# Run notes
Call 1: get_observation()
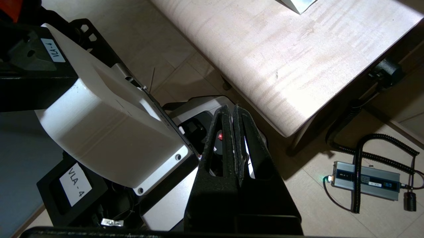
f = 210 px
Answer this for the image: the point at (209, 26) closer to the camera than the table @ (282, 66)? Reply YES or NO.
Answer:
NO
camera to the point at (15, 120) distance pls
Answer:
85.3cm
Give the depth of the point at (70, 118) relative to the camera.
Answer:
20.8cm
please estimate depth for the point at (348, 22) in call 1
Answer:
29.4cm
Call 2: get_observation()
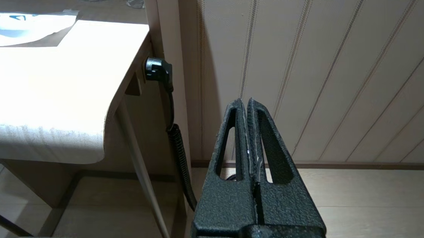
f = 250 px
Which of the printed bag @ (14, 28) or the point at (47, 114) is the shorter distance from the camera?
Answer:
The point at (47, 114)
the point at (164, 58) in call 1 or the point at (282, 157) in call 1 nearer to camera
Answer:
The point at (282, 157) in call 1
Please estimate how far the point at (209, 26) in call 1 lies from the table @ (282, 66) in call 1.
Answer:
14.3cm
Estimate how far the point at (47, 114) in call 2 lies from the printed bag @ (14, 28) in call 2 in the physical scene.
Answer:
17.0cm
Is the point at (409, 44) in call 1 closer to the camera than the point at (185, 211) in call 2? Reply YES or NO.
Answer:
YES
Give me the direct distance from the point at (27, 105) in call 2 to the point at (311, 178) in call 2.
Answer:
101.2cm
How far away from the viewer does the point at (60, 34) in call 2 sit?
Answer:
36.0cm
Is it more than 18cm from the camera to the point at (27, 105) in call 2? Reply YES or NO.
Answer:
YES
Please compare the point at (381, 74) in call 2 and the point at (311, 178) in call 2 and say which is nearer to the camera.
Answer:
The point at (381, 74) in call 2
